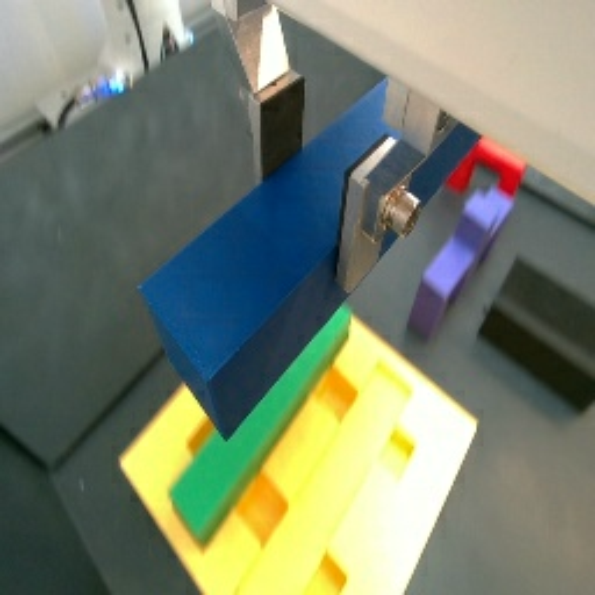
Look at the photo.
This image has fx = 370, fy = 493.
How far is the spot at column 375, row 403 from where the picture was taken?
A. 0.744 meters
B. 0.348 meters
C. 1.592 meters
B
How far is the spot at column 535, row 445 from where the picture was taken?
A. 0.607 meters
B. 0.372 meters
B
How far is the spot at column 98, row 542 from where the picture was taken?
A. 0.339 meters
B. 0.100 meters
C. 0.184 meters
A
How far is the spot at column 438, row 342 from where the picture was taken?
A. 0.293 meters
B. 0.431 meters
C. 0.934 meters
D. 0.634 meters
B
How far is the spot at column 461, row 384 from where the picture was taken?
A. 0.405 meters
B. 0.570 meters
A
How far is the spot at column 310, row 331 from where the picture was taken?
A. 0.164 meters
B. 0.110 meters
A
